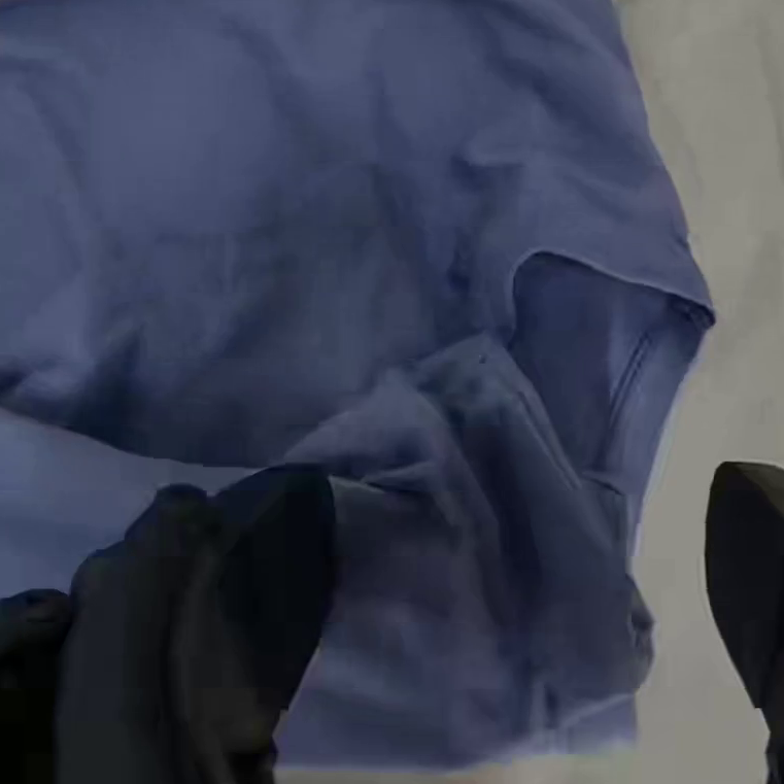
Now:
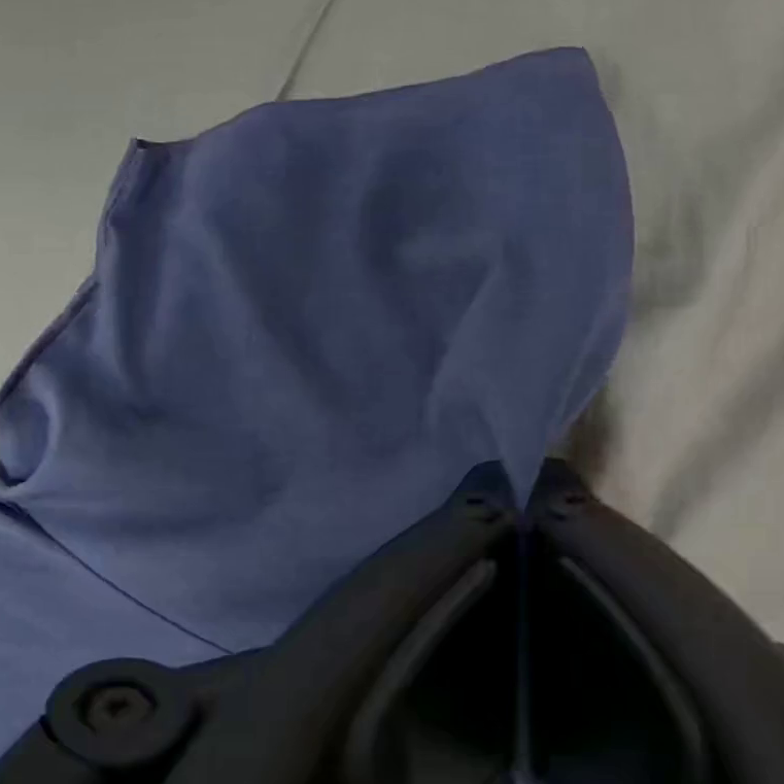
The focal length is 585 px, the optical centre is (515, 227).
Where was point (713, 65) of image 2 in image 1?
out of view
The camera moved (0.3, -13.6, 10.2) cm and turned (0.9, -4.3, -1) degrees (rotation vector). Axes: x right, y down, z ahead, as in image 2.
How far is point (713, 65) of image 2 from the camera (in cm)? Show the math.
In image 1: out of view, so can't triangulate
Depth by eye ≈ 18.0 cm
